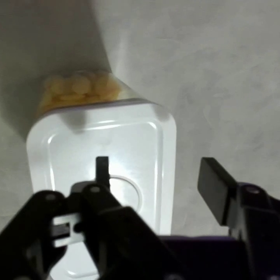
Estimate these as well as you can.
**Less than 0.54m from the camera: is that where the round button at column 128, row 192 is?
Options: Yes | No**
Yes

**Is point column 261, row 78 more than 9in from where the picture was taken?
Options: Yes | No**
Yes

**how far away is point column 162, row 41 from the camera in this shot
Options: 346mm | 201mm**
346mm

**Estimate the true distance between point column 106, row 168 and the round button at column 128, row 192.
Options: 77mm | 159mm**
77mm

